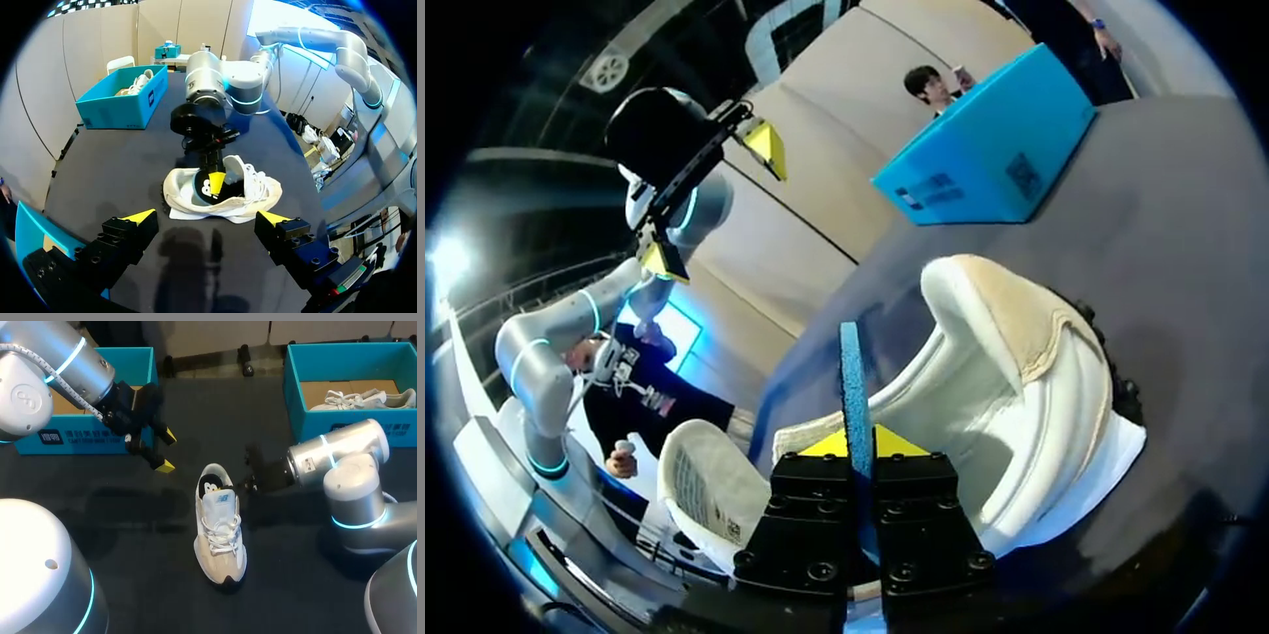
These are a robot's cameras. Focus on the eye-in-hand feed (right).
I'd like the distance from the camera to point x=820, y=177.
(A) 77 cm
(B) 143 cm
(B) 143 cm
Taking depth into account, what's the distance between point x=731, y=261 and point x=742, y=437?
(A) 120 cm
(B) 527 cm
(C) 251 cm
(A) 120 cm
Is distance camera to point x=887, y=113 smaller than 200 cm?
(A) Yes
(B) No
(A) Yes
How much larger is the depth of point x=806, y=292 than that of point x=914, y=256?
(A) 125 cm
(B) 189 cm
(C) 83 cm
(A) 125 cm
